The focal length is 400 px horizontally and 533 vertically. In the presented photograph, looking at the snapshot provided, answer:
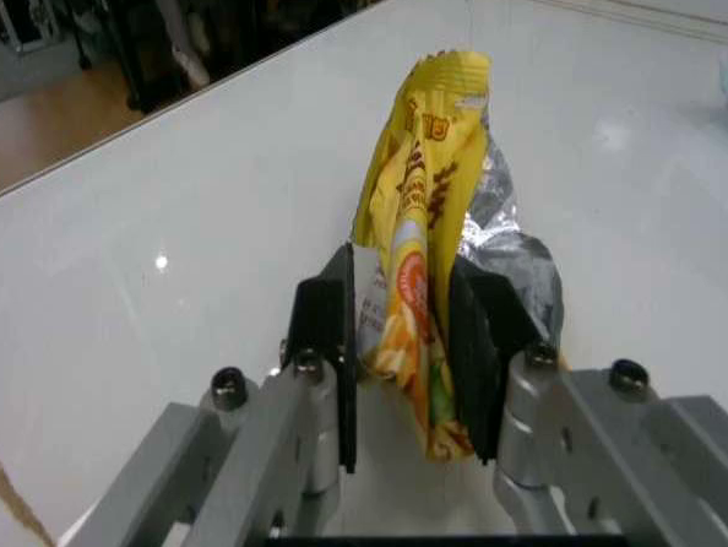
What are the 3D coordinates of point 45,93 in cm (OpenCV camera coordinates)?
(-158.2, -66.9, 190.7)

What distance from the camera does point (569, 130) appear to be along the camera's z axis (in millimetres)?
210

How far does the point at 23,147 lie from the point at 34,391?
81.99 inches

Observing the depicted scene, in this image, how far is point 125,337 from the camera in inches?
5.41

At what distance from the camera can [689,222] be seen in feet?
0.554

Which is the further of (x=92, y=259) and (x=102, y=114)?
(x=102, y=114)

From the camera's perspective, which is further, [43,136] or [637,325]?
[43,136]

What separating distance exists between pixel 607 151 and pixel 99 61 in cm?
259.5

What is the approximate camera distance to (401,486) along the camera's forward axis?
113 millimetres

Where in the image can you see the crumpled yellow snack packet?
(424, 236)

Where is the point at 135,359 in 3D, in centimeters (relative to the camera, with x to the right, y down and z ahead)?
(-7.8, 2.2, 13.3)

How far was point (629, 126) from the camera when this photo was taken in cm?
21.1

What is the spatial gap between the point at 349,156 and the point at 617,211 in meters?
0.121

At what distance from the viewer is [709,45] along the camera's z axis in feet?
0.875

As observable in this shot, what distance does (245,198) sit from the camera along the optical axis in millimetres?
180

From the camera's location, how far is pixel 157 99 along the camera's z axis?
184.3 cm

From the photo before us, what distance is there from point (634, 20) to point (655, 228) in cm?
19.4
